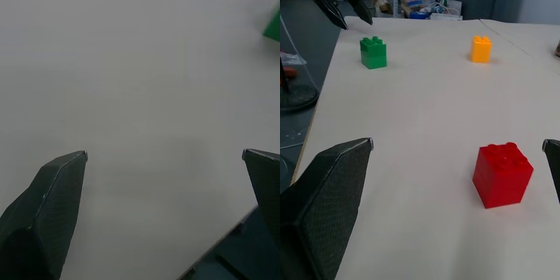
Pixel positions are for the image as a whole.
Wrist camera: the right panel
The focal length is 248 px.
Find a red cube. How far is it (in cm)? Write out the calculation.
Location: (502, 174)
Endpoints: (498, 144), (508, 204)
Size in pixels = √((508 - 498)² + (204 - 144)²) = 61 px
Physical size ≈ 4.6 cm
Distance = focal length · physical size / size in pixels = 248 · 4.6 / 61 = 18.7 cm
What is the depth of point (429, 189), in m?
0.198
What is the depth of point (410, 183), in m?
0.201
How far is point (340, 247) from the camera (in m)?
0.069
